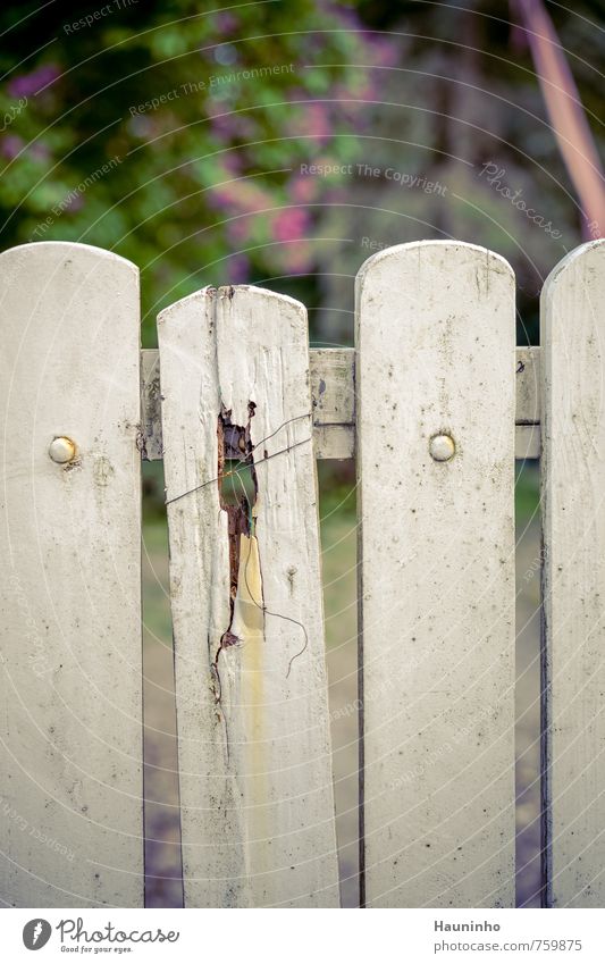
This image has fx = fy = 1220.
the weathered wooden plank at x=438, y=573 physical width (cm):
8.6
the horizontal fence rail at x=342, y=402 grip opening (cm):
6.1
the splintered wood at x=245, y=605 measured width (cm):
8.4
